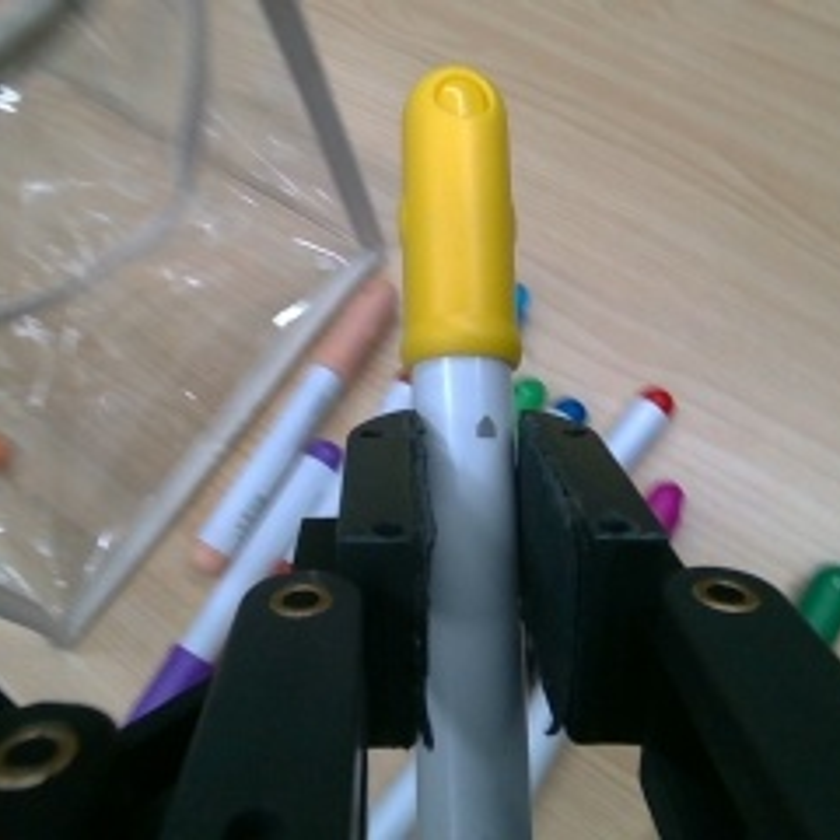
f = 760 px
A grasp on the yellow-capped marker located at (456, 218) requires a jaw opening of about 1.9 cm.
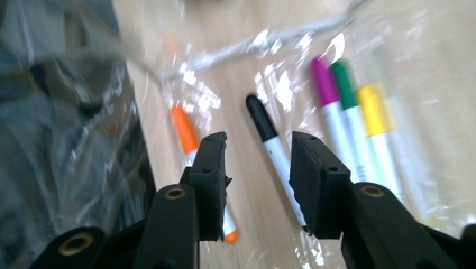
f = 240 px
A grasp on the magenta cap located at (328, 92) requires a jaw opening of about 1.6 cm.
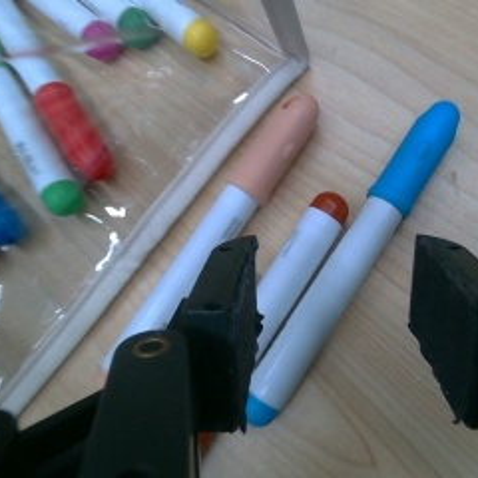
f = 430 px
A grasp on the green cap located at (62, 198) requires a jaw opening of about 1.4 cm.
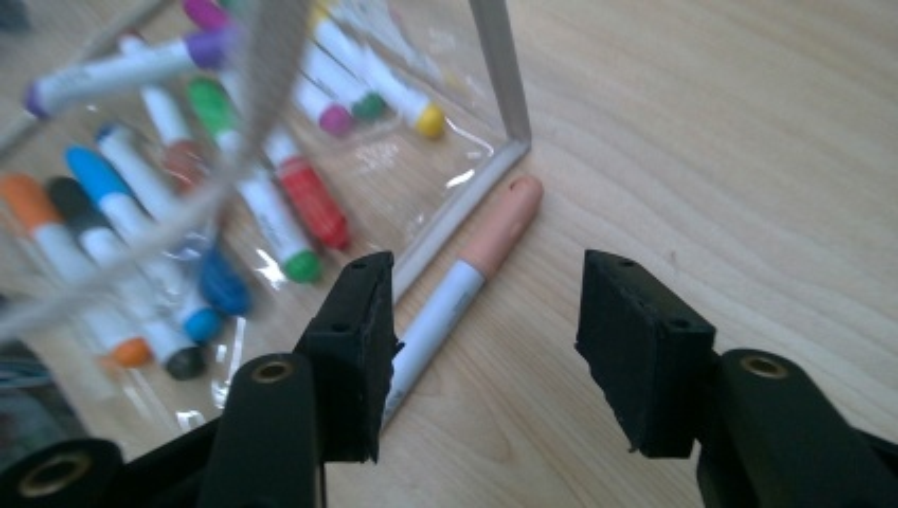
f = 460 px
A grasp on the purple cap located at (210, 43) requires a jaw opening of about 1.9 cm.
